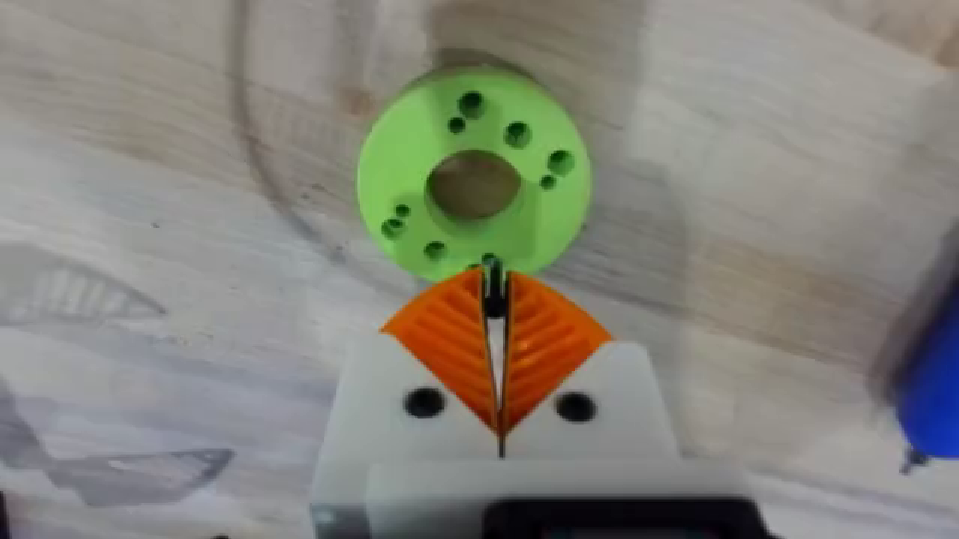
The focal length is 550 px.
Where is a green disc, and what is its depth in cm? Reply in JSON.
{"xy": [405, 165], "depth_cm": 20.0}
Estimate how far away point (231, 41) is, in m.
0.195
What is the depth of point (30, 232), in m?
0.233
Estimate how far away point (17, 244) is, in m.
0.236
